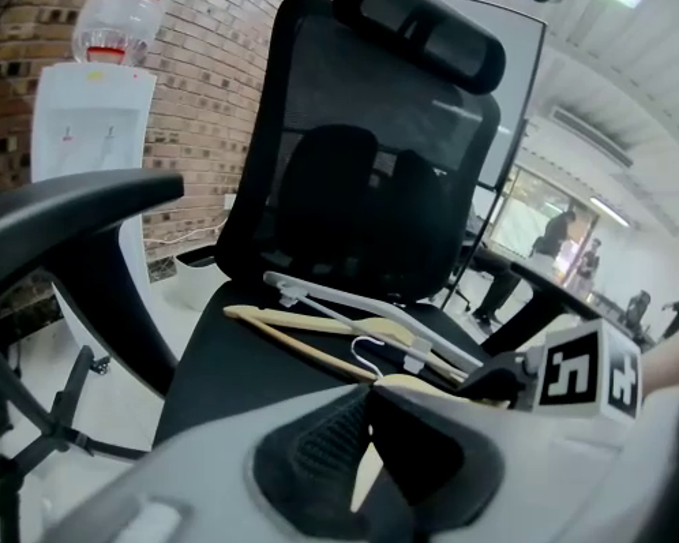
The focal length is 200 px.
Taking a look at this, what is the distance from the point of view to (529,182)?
2.77m

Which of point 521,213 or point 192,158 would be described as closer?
point 192,158

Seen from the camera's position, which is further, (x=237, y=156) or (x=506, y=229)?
(x=506, y=229)

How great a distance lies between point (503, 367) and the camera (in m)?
0.17

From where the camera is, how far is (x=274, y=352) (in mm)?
221

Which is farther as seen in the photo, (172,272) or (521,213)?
(521,213)

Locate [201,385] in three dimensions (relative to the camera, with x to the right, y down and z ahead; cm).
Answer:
(-12.9, 10.2, 15.6)

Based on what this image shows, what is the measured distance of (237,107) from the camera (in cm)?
86.1

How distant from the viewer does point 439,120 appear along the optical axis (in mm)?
307

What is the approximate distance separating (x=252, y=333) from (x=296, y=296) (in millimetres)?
100

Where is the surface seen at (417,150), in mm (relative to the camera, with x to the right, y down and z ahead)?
(136, -219, 327)

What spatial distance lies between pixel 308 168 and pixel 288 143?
5.0 cm

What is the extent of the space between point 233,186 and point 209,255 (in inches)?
17.78

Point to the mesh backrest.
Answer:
(366, 172)

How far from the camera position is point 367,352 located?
10.56 inches

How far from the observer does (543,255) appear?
174.5 centimetres

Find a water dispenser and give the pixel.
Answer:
(85,130)

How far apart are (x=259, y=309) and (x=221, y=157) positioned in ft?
3.51

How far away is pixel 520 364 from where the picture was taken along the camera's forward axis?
0.514 ft
